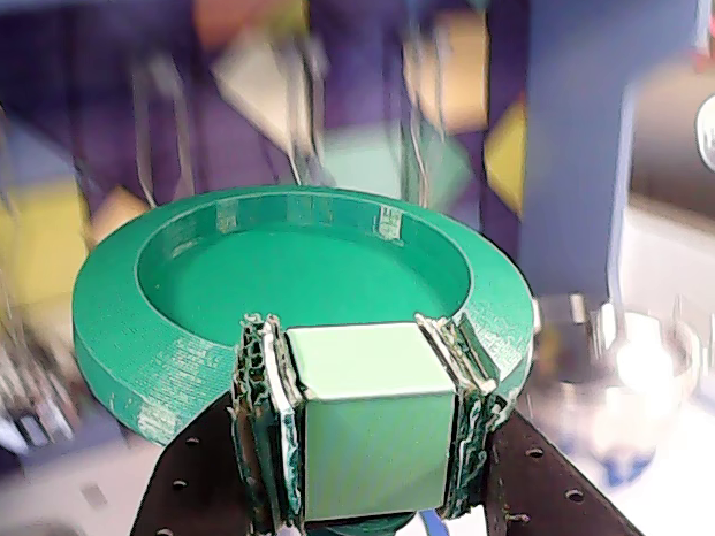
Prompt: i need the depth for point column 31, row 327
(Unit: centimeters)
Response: 33.0 centimeters.

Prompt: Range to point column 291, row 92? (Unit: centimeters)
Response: 36.7 centimeters.

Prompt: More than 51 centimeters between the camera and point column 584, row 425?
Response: Nope.

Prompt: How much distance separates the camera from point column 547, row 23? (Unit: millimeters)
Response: 410 millimeters.

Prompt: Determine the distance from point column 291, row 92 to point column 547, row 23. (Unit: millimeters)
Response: 153 millimeters.

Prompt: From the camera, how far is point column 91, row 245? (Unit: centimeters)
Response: 33.5 centimeters.

